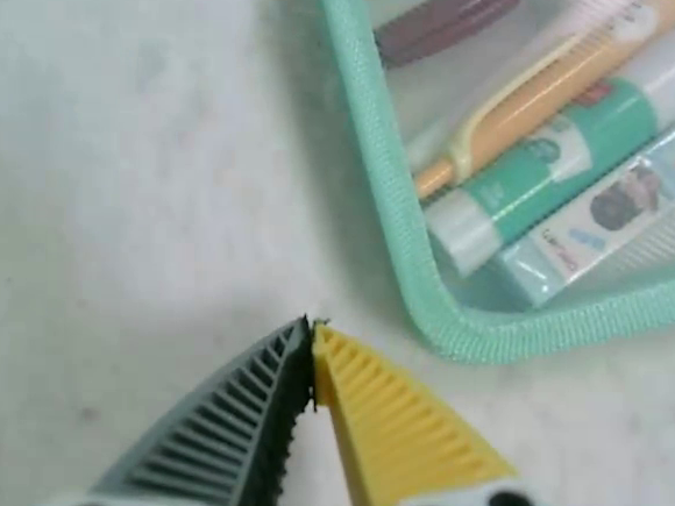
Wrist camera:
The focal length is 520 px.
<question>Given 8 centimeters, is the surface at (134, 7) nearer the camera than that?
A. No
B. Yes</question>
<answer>A</answer>
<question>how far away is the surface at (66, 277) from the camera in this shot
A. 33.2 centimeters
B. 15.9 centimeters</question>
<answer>B</answer>
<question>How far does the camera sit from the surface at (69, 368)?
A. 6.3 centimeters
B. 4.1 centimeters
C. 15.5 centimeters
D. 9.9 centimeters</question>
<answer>C</answer>
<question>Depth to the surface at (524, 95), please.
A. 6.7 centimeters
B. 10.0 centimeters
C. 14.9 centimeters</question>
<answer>C</answer>
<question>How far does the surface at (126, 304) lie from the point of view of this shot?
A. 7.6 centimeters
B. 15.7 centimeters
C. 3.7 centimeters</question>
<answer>B</answer>
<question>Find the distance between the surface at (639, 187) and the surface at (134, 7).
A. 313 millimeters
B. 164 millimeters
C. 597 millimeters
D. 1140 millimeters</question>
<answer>B</answer>
